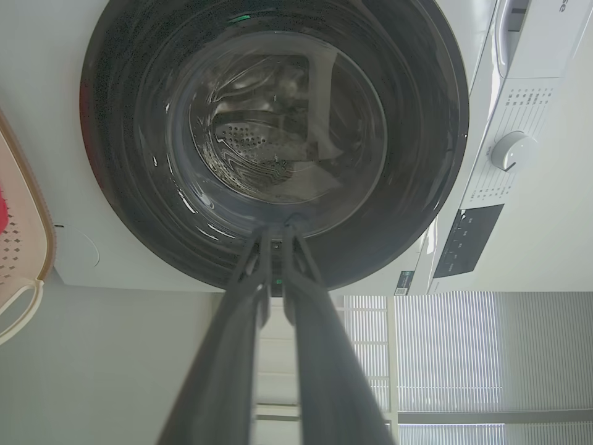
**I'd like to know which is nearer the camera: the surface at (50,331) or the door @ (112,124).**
I'd say the door @ (112,124).

